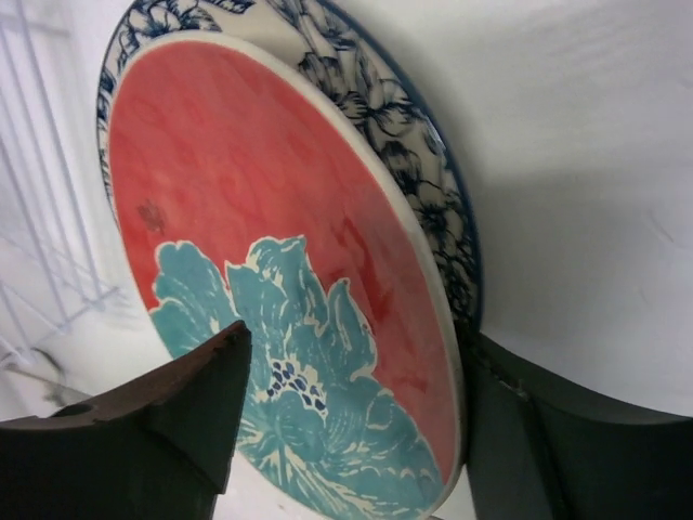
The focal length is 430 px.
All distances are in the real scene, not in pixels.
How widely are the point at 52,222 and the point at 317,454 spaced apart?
29.5cm

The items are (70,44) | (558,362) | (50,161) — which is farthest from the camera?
(50,161)

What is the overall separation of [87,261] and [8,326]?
0.353 meters

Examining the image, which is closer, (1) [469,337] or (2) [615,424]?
(2) [615,424]

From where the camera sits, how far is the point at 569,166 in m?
0.119

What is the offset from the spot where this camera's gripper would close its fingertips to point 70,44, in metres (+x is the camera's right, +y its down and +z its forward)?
(-0.148, -0.139, 0.076)

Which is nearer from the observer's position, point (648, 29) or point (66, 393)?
point (648, 29)

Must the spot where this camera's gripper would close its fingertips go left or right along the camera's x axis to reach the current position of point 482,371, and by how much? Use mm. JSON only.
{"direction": "right", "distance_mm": 35}

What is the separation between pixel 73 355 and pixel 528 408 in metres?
0.510

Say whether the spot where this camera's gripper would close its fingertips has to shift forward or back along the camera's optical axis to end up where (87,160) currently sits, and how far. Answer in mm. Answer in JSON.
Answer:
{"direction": "forward", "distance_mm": 117}

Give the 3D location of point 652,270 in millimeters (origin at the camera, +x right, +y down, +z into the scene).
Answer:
(84, 2, 118)

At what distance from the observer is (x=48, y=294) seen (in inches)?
16.33

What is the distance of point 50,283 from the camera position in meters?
0.401

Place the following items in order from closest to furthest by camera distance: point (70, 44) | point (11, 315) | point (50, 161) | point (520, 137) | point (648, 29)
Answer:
point (648, 29) → point (520, 137) → point (70, 44) → point (50, 161) → point (11, 315)

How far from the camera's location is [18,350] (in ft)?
1.934

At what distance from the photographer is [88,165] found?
0.878ft

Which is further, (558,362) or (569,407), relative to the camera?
(558,362)

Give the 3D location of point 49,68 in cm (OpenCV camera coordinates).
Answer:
(-17.7, -11.3, 24.6)

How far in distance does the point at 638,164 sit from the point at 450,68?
57mm

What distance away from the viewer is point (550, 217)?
127 millimetres

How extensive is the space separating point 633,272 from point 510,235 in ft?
0.117

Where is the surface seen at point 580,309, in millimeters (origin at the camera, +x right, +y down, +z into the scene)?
(72, 15, 133)

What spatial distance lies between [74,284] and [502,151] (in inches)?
14.85

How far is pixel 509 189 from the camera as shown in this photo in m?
0.130

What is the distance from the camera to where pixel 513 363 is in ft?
0.330

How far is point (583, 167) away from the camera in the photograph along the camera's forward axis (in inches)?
4.60

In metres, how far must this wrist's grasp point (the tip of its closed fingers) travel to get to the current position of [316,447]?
0.067
